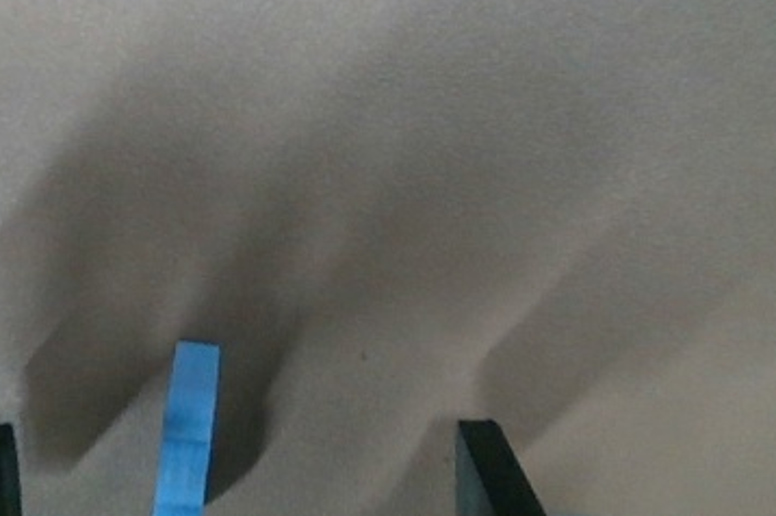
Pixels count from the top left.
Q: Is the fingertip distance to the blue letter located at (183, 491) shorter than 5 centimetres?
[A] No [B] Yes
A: [B] Yes
